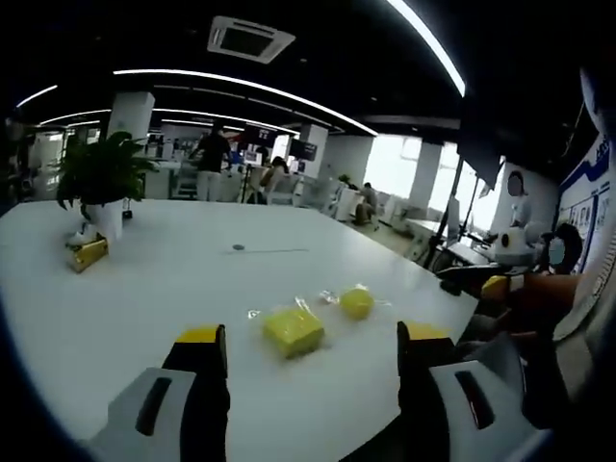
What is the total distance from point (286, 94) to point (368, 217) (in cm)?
331.7

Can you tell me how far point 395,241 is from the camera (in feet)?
13.500

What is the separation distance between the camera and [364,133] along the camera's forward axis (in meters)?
5.673

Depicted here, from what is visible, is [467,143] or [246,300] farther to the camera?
[467,143]

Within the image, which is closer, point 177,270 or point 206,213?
point 177,270

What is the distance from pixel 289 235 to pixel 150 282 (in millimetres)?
569

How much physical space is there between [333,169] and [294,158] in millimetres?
3054

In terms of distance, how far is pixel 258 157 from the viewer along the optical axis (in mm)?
3458

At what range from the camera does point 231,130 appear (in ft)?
18.354

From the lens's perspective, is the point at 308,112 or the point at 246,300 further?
the point at 308,112

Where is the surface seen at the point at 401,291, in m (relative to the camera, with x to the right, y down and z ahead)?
(0.279, 0.185, 0.572)

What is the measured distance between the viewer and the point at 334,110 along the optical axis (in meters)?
4.344

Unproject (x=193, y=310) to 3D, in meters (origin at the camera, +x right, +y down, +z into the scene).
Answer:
(-0.223, 0.149, 0.318)

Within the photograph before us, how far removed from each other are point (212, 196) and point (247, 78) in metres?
2.607

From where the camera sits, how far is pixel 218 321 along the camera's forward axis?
0.316 metres

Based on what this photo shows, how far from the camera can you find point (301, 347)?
30.1cm

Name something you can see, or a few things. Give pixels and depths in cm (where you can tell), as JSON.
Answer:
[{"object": "round yellow block", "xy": [357, 303], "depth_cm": 41.5}, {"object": "square yellow block", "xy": [294, 330], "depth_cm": 29.9}, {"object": "potted plant", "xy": [99, 183]}]

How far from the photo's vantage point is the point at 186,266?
17.39 inches
